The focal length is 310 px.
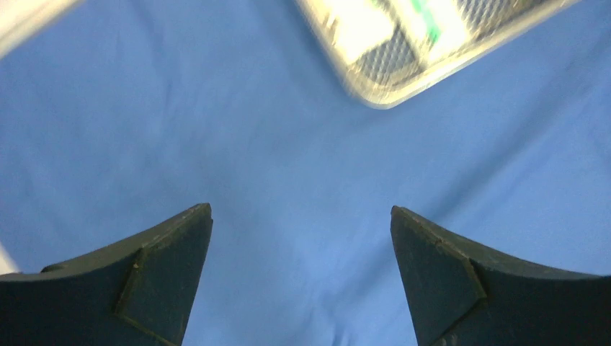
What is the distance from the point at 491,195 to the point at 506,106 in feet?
0.277

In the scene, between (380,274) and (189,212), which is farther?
(380,274)

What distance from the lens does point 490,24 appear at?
0.919 feet

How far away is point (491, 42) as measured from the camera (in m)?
0.281

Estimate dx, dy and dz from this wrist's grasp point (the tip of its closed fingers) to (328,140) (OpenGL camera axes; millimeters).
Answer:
(25, 51, -152)

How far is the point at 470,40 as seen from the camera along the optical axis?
0.913ft

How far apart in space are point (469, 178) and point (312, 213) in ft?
0.503

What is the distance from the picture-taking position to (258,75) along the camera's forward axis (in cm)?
30.1

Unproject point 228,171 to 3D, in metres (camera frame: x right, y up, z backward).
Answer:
(-0.077, 0.003, -0.310)

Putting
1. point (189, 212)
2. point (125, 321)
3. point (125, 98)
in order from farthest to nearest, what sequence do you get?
point (125, 98)
point (189, 212)
point (125, 321)

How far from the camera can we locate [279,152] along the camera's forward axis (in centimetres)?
30.5

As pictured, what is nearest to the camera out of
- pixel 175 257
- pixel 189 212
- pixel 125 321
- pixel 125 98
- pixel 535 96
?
pixel 125 321

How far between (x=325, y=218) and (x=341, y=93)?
0.401 feet

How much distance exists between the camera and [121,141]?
0.315 m

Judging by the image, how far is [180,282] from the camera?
0.364 ft

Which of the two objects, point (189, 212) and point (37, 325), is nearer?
point (37, 325)

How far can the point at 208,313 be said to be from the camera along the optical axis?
1.062 ft

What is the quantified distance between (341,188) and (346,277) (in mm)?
89

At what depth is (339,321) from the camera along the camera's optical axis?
312 mm

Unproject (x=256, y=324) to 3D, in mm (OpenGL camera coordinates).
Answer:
(-51, -154, -321)

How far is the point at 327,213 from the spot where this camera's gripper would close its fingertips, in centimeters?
16.0

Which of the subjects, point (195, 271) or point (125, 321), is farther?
point (195, 271)

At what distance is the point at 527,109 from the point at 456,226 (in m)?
0.127

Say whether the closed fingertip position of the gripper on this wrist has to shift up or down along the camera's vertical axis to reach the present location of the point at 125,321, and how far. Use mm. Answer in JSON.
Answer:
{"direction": "down", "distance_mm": 19}

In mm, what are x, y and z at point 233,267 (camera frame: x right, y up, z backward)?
(-74, -95, -318)

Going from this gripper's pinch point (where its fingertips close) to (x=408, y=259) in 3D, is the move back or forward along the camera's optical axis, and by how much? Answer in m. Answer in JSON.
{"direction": "back", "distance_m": 0.027}

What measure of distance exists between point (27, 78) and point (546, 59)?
0.507 metres
